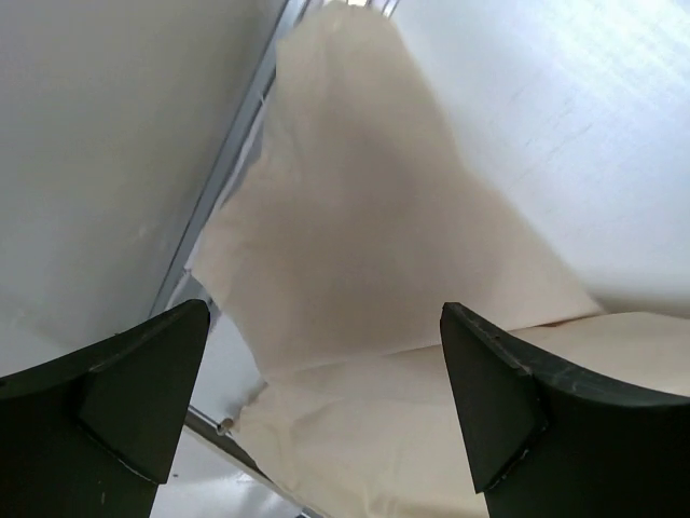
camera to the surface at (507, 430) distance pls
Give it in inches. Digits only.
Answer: 3.6
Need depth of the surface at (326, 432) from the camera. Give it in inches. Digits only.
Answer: 13.4
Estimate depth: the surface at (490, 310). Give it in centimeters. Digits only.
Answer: 24.5
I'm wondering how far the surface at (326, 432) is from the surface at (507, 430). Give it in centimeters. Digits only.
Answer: 27.1
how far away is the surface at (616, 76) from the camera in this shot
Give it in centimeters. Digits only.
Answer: 18.7
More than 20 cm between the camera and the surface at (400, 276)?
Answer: Yes
